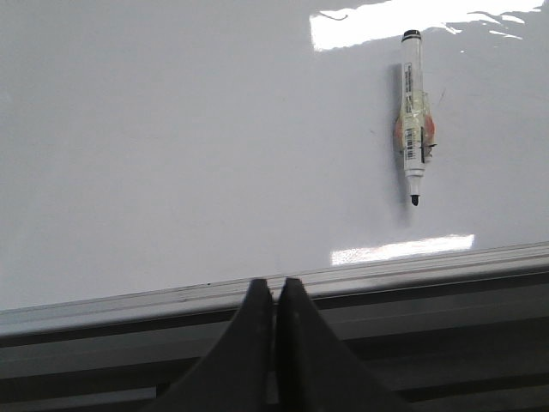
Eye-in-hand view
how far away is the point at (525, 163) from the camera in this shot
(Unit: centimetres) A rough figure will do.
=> 33 centimetres
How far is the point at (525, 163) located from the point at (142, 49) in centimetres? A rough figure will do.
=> 33 centimetres
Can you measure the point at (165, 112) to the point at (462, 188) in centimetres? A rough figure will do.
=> 25 centimetres
